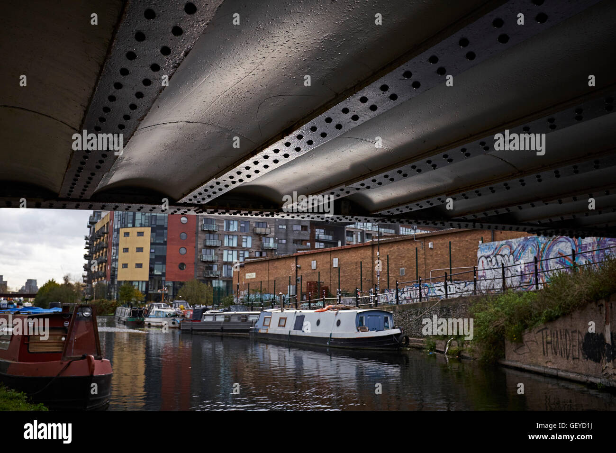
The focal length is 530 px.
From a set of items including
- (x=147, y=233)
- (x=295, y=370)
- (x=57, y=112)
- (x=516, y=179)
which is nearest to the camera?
(x=57, y=112)

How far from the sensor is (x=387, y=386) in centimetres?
1308

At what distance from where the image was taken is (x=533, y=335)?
13.9 m

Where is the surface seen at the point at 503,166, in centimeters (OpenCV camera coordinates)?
(222, -68, 597)

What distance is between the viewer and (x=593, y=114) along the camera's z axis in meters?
4.03

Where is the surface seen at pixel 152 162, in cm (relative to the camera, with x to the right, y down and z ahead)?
(-171, -71, 579)

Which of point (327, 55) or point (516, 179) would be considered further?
point (516, 179)

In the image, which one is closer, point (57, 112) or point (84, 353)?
point (57, 112)

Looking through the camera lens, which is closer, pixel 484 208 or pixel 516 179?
pixel 516 179

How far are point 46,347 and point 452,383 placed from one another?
9.39 metres

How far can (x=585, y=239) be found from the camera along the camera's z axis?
2164 cm

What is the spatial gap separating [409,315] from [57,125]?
20.3 metres

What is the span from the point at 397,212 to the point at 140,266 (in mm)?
74343

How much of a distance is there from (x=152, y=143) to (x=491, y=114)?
3.21 metres

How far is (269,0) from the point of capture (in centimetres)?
319

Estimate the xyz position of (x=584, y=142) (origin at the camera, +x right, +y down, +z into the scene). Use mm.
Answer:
(2728, -827, 5203)

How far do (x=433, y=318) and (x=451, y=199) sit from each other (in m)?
15.3

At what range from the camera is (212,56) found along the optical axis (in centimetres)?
374

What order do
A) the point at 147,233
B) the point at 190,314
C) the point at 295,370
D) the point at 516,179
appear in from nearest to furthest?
the point at 516,179 → the point at 295,370 → the point at 190,314 → the point at 147,233

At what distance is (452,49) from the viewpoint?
120 inches

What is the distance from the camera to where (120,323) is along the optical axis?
2026 inches

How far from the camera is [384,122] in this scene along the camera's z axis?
15.9 feet

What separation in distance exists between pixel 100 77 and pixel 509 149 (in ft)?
11.8
